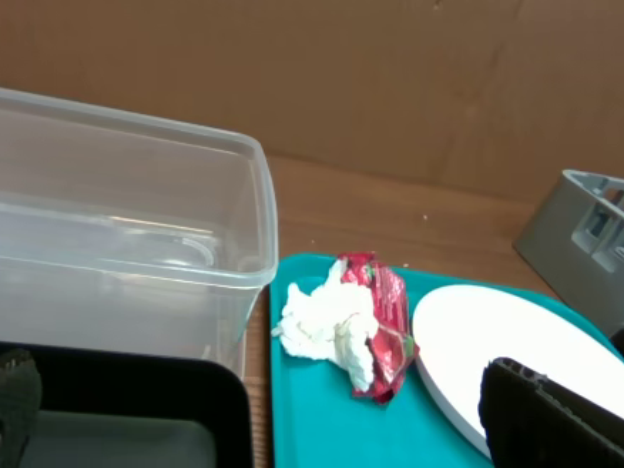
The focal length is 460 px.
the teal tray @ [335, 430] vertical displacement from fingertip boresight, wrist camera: 0.171m down.
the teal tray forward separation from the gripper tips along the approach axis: 0.124m.
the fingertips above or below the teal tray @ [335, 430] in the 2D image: Above.
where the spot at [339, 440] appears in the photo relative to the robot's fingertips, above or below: Below.
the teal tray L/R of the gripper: Right.
